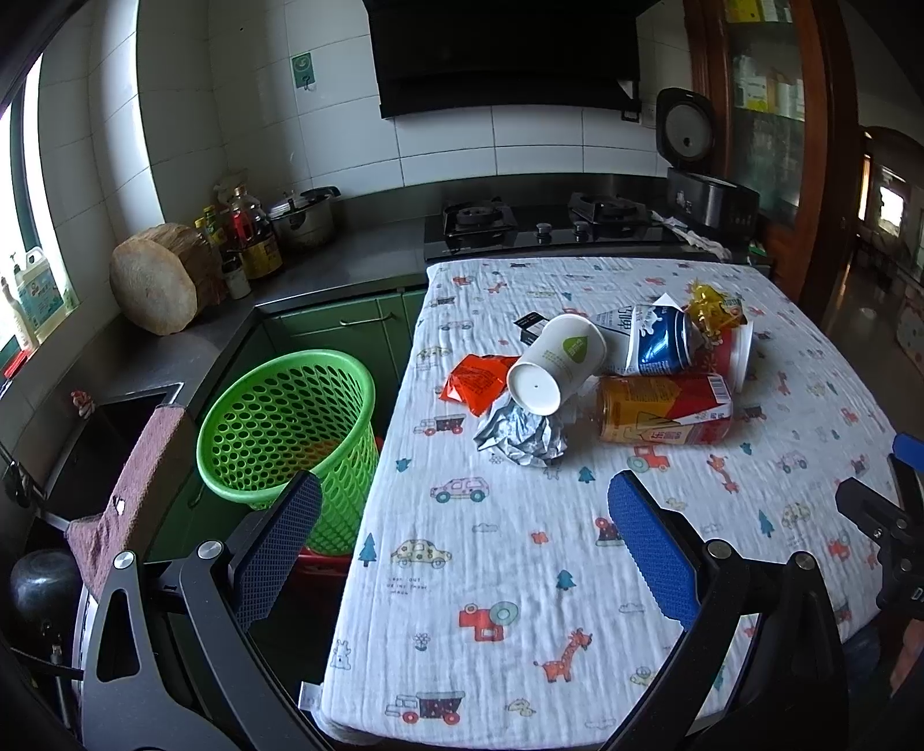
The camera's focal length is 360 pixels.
If the camera pans steadily, which direction, left or right, keeps the green basket at pixel (x=289, y=434) in view the longest?
left

Panning which way, right or left, would bring the green basket at pixel (x=289, y=434) through the centre of the view before it exits?
left

